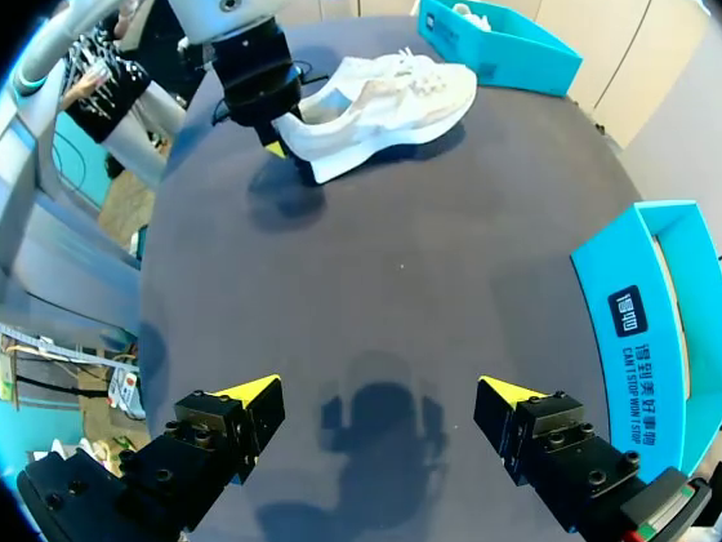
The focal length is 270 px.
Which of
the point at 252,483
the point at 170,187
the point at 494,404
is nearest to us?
the point at 494,404

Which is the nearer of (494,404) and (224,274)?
(494,404)

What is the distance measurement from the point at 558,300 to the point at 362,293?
0.252 meters

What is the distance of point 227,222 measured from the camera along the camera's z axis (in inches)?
13.80

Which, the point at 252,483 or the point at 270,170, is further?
the point at 270,170

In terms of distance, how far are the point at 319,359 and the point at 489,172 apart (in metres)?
0.346

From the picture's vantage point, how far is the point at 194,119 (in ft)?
1.538

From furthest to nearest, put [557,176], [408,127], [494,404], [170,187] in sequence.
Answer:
[170,187] → [557,176] → [408,127] → [494,404]

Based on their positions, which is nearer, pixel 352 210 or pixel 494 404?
pixel 494 404

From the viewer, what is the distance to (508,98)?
1.401 feet

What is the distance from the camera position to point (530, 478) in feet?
0.172

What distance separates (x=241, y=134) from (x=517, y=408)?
533 millimetres

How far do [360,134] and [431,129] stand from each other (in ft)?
0.331

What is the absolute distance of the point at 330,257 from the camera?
320mm

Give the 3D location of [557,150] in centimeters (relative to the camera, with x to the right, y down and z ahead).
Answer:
(36.0, -23.3, 37.2)

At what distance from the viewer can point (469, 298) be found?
0.954ft

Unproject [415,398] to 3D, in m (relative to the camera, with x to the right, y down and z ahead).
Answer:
(0.056, 0.133, 0.258)

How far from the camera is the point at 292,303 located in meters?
0.303

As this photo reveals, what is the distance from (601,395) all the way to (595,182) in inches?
14.78

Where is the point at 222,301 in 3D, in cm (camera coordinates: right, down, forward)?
(-17.6, 3.6, 31.0)

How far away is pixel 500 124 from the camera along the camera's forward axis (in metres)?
0.393

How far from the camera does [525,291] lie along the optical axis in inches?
11.36

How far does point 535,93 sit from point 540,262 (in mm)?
475
